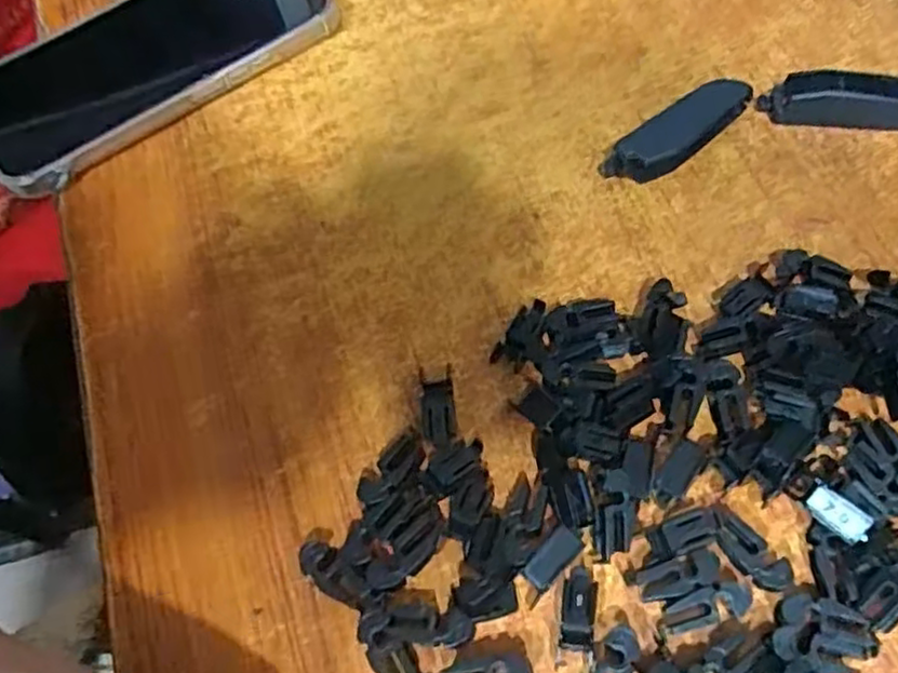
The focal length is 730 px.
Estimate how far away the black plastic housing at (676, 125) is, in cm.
31.3
